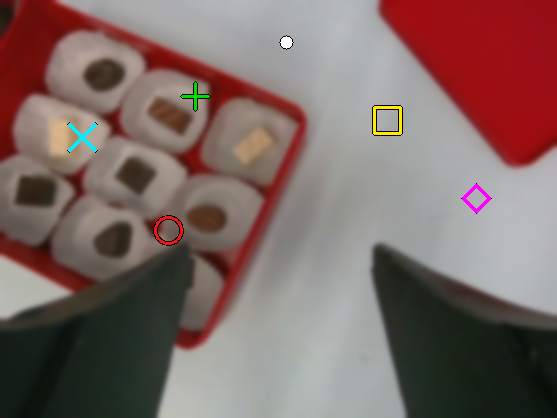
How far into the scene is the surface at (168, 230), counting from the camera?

11.5 inches

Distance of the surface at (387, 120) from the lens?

12.1 inches

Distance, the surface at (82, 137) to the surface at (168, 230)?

4.8 inches

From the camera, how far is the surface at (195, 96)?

11.8 inches

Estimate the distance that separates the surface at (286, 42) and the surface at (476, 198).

8.8 inches

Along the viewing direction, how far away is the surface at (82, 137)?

12.2 inches

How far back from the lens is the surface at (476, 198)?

11.7 inches

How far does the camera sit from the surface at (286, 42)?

12.4 inches

